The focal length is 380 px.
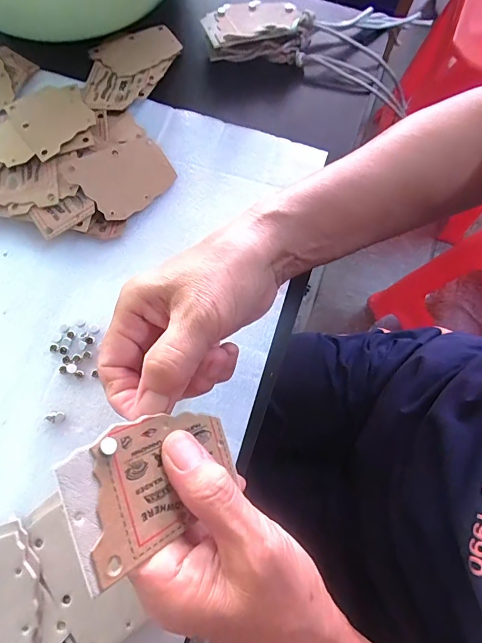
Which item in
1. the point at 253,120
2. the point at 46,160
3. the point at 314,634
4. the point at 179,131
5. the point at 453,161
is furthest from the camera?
the point at 253,120

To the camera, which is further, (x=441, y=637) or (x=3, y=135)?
(x=3, y=135)

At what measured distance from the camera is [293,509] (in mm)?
410

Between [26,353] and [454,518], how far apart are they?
1.023ft

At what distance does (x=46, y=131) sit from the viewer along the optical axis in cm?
30.4

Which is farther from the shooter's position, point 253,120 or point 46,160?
point 253,120

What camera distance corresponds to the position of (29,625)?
219mm

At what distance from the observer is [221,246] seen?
0.671 ft

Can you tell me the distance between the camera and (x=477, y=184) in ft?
0.883

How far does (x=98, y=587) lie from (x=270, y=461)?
0.970ft

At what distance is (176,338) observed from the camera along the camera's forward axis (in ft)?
0.600

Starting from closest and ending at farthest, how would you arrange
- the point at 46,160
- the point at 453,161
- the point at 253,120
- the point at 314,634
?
the point at 314,634
the point at 453,161
the point at 46,160
the point at 253,120

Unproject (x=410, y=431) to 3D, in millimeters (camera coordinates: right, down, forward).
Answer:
(152, 99, 344)

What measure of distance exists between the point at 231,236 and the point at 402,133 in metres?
0.147

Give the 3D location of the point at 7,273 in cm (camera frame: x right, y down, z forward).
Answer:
(-17.7, -3.7, 29.1)

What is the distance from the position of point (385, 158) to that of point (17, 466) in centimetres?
31.5

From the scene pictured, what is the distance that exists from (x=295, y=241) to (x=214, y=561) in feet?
0.555

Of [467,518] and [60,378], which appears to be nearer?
[467,518]

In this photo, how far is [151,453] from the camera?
175 millimetres

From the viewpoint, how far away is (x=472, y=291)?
1081 mm

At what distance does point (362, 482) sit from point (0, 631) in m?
0.317

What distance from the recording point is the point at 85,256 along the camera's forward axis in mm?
296

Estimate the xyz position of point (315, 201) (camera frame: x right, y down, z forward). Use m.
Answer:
(0.045, -0.072, 0.230)
